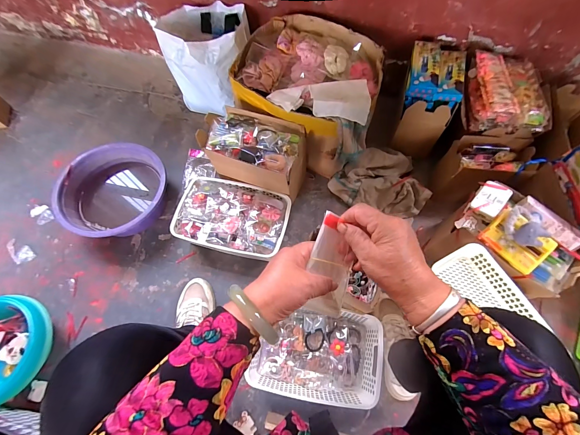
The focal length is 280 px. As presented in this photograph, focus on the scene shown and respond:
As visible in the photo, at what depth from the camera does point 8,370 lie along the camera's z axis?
0.664 m

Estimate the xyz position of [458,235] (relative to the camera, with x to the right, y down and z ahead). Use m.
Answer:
(0.395, 0.042, 0.635)

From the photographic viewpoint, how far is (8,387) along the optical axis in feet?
2.061

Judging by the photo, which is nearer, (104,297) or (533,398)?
(533,398)

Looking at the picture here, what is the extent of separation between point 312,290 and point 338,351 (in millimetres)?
472

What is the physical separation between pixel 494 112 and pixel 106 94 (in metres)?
1.278

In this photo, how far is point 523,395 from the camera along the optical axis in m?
0.215

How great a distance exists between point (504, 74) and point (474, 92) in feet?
0.311

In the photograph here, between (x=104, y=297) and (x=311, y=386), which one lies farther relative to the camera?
(x=104, y=297)

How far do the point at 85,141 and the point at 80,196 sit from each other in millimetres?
272

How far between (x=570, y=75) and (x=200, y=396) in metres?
1.250

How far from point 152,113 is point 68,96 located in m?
0.333

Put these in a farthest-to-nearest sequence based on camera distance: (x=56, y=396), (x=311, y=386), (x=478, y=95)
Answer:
(x=478, y=95) → (x=311, y=386) → (x=56, y=396)

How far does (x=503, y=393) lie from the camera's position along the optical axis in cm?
22.0

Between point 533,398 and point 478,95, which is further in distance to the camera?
point 478,95

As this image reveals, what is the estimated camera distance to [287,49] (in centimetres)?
79.5

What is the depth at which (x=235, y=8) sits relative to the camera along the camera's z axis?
88.2 cm

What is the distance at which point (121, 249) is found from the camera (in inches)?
32.45

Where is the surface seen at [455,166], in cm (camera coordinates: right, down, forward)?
(46.1, -14.1, 75.6)

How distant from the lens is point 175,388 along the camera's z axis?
236 mm

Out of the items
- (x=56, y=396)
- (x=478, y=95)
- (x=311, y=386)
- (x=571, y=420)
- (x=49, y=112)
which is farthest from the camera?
(x=49, y=112)

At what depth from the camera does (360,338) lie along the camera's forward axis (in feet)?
2.333

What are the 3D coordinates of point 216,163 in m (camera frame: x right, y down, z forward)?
(-0.193, -0.142, 0.751)
